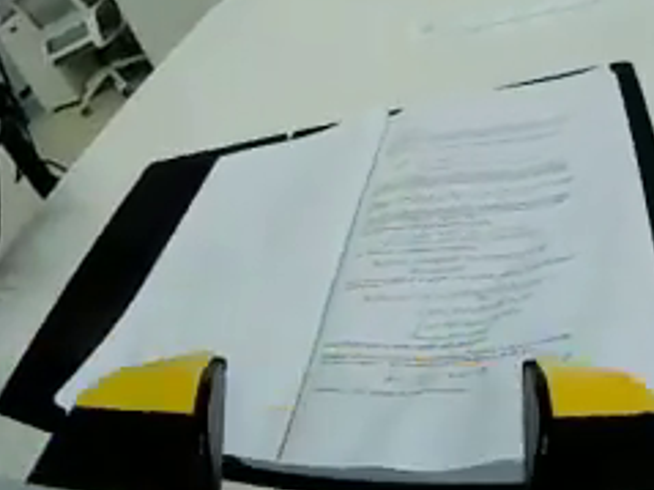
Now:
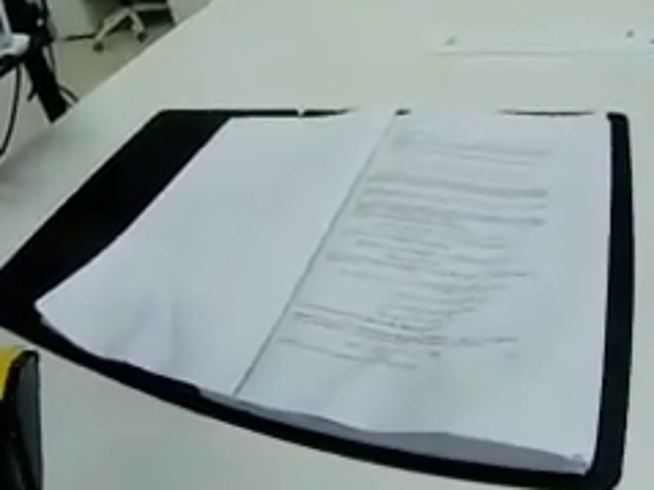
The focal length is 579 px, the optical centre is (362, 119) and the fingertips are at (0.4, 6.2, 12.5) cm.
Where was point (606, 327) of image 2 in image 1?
out of view
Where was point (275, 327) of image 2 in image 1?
[305, 375]
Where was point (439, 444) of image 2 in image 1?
[509, 470]
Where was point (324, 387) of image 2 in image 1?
[372, 431]
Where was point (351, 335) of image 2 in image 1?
[389, 367]
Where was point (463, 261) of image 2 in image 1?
[494, 259]
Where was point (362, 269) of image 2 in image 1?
[386, 291]
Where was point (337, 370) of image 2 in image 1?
[383, 410]
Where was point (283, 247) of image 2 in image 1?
[298, 284]
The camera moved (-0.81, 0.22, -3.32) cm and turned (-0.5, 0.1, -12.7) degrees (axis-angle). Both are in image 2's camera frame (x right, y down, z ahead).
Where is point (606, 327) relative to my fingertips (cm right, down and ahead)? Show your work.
In image 1: out of view, so can't triangulate
Depth by eye ≈ 27.9 cm
Right of the camera ≈ 13.2 cm
Down from the camera ≈ 11.2 cm
Offset = (right, down, depth) - fingertips = (13.2, 11.2, 27.9) - (0.4, 6.2, 12.5) = (12.8, 5.0, 15.4) cm
Would closing now pinch that exact spot? no
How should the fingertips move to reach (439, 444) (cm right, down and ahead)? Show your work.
In image 1: (509, 470)
Lens distortion: too large to triangulate
Depth by eye ≈ 24.0 cm
Right of the camera ≈ 3.6 cm
Down from the camera ≈ 15.3 cm
Offset = (right, down, depth) - fingertips = (3.6, 15.3, 24.0) - (0.4, 6.2, 12.5) = (3.2, 9.1, 11.5) cm
Would closing now pinch that exact spot? no
